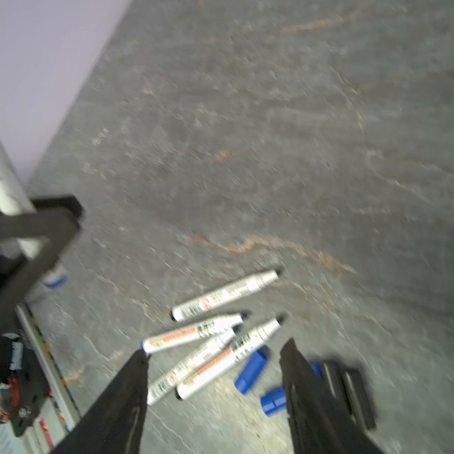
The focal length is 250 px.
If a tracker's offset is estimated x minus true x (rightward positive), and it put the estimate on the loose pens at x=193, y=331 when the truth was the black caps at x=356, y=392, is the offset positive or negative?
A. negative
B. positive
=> A.
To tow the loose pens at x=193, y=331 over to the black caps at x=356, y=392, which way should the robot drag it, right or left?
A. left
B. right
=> B.
